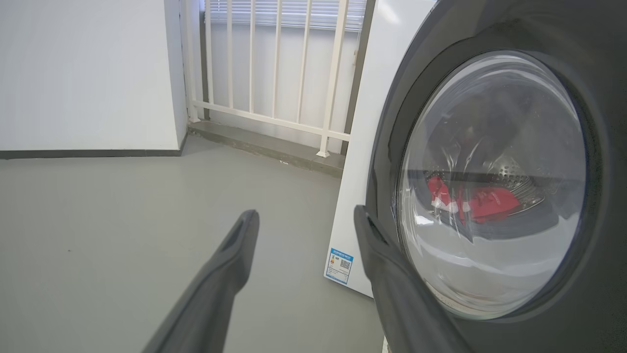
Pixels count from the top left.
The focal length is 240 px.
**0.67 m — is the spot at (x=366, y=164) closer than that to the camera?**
Yes

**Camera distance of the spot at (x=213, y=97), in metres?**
About 1.537 m

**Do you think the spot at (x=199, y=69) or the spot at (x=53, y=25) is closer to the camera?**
The spot at (x=53, y=25)

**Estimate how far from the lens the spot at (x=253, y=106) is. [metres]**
About 1.427 m

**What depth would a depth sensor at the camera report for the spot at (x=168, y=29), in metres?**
About 1.191 m

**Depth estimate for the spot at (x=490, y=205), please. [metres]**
About 0.489 m

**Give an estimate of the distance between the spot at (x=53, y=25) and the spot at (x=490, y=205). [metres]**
About 1.767 m

